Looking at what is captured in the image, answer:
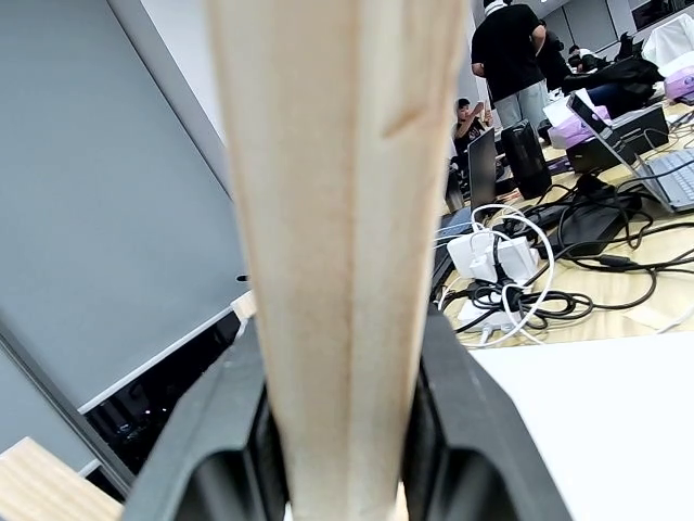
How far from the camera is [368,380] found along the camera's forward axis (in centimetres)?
6.0

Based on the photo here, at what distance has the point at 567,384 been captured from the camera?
1.078 ft

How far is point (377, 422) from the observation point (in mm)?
64

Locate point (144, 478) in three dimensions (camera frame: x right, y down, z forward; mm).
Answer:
(-32, 31, 51)

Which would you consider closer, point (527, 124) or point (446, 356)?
point (446, 356)

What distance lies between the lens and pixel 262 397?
0.206 ft

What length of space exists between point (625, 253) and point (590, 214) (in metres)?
0.16

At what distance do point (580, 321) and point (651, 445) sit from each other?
0.19 metres

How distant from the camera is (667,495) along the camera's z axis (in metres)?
0.21

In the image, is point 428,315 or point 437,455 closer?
point 437,455

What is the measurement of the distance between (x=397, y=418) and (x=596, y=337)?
0.42 m

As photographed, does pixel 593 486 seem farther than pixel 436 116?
Yes

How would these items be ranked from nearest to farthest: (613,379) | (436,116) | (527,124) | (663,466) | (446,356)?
(436,116) → (446,356) → (663,466) → (613,379) → (527,124)

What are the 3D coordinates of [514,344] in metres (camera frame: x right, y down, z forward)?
(0.220, 0.085, 0.432)

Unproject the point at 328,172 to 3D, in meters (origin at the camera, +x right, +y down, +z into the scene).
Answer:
(-0.003, -0.015, 0.045)

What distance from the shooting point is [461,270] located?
606 mm

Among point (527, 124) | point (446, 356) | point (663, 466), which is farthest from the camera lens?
point (527, 124)

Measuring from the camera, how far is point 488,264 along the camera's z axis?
1.754 ft

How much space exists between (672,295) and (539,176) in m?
0.69

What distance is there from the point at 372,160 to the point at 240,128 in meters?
0.02

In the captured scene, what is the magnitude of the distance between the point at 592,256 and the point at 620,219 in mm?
111

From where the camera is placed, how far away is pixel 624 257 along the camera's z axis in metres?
0.47

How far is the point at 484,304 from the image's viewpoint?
48.4cm
